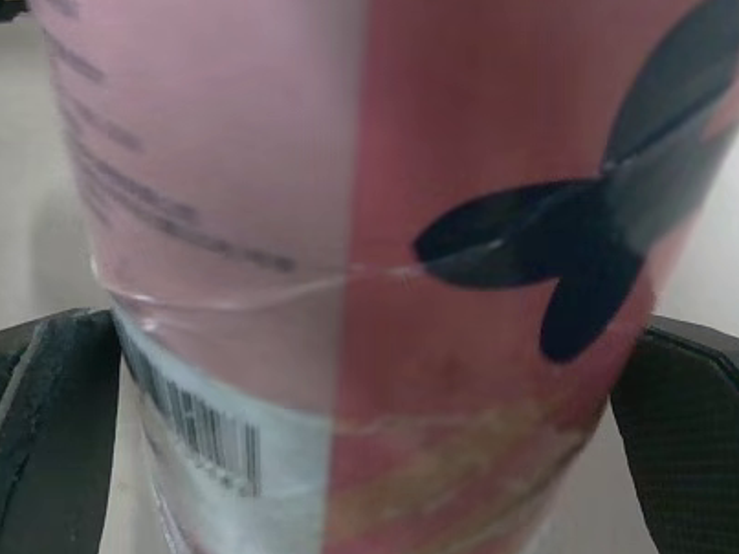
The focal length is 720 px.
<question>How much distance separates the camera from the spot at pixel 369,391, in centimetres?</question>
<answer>6 centimetres.</answer>
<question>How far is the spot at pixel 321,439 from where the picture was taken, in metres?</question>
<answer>0.07 metres.</answer>
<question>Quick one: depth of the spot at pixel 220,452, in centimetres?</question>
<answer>7 centimetres.</answer>
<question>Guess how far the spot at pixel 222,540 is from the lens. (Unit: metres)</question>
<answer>0.09 metres.</answer>
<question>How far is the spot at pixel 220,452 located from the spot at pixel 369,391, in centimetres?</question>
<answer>2 centimetres.</answer>
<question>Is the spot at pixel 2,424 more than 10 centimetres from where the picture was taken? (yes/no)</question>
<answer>No.</answer>
